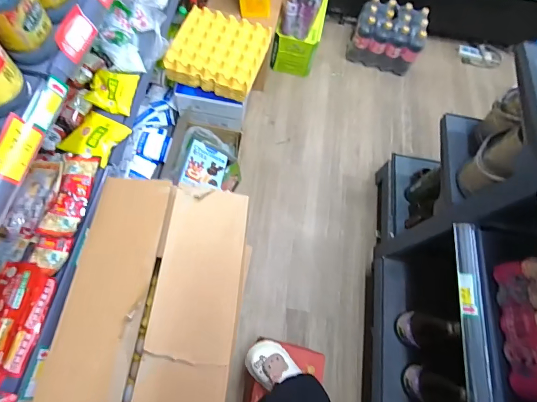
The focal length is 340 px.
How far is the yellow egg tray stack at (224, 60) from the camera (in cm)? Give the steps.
Endpoints: (172, 40), (261, 68)
Physical span ≈ 32.0 cm
Apparent span = sqrt((261 - 172)^2 + (68 - 40)^2) = 93 px
Distance = focal length * physical span / apparent span = 340 * 32.0 / 93 = 117.0 cm
